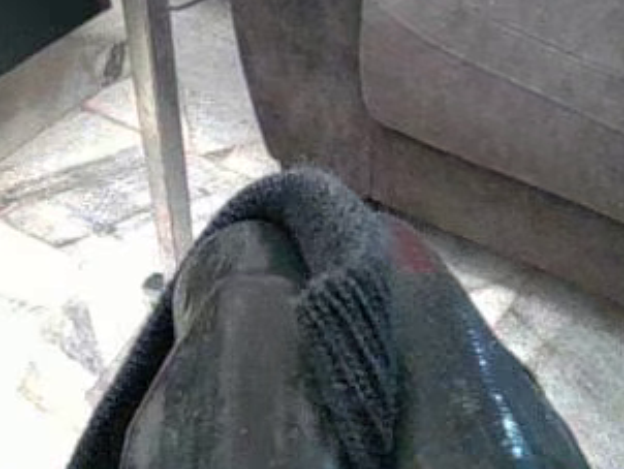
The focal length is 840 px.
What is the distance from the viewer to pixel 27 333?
1.021m

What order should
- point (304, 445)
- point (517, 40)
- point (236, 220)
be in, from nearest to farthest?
point (304, 445) → point (236, 220) → point (517, 40)

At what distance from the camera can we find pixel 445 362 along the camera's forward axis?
66 mm

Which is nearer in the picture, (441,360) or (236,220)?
(441,360)

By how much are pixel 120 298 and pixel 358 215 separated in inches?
40.15

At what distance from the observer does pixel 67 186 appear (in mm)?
1235

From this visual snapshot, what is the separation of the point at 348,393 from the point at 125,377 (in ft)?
0.112

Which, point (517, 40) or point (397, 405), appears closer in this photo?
point (397, 405)

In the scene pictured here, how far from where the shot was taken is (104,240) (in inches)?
45.14

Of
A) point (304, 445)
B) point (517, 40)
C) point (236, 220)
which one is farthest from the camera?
point (517, 40)

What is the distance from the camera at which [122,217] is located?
3.863ft

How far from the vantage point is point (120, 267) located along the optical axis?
1.104m

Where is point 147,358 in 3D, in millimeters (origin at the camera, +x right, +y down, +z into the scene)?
(-17, 13, 86)

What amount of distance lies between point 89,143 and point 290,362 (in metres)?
1.309

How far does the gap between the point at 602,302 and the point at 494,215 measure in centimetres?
19.2

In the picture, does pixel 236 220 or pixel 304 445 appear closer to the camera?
pixel 304 445

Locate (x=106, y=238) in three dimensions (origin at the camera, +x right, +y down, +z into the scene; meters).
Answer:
(-0.289, 0.005, 1.150)

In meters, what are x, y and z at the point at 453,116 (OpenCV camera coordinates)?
(0.133, -0.113, 0.848)

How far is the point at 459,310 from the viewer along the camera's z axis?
2.98 inches

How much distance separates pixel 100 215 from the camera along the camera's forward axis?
1184 millimetres

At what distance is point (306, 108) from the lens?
3.302ft

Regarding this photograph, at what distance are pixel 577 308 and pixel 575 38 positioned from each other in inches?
14.88

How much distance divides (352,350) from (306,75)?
92.9 cm
